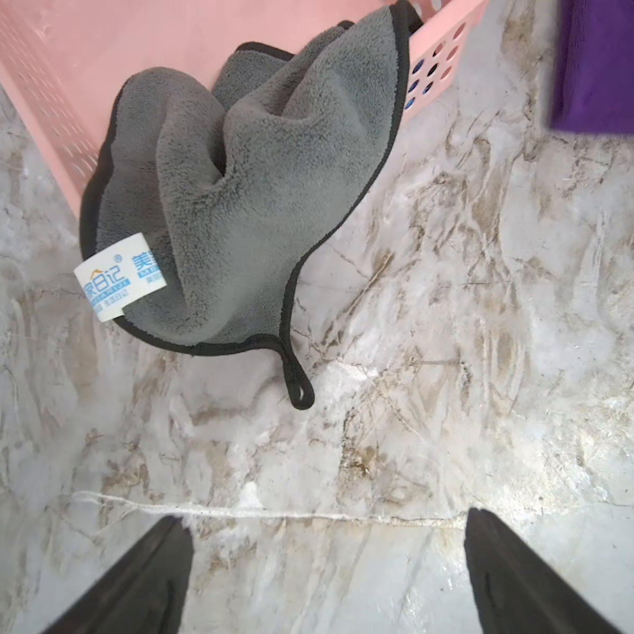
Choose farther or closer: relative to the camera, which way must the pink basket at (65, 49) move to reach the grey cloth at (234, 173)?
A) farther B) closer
B) closer
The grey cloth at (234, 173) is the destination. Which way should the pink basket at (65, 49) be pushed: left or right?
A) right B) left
A) right
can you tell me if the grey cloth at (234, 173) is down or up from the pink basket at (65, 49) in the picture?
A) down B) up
A) down
